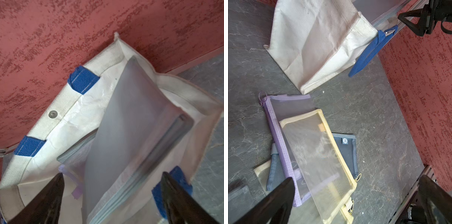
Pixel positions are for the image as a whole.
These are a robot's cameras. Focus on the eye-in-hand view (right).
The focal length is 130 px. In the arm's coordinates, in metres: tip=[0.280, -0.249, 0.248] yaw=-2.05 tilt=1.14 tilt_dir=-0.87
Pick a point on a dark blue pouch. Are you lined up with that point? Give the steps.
Dark blue pouch: pixel (347, 153)
Going straight down, the gripper lands at: (281, 186)
Offset right in the picture: about 0.160 m
Offset up in the picture: about 0.084 m
Picture right, in the arm's axes = (cos(yaw), sin(yaw)) = (cos(-2.05), sin(-2.05)) = (-0.461, -0.887)
Picture up, in the arm's axes = (-sin(yaw), cos(yaw)) = (0.887, -0.461)
Move = offset right * picture right + offset up * picture up = 0.160 * (-0.461, -0.887) + 0.084 * (0.887, -0.461) = (0.001, -0.181) m
Goal = tip + move = (0.280, -0.249) + (0.001, -0.181) = (0.281, -0.430) m
Distance to move = sqrt(0.001^2 + (-0.181)^2) = 0.181 m
Lined up (within 0.02 m)? 0.181 >= 0.02, so no
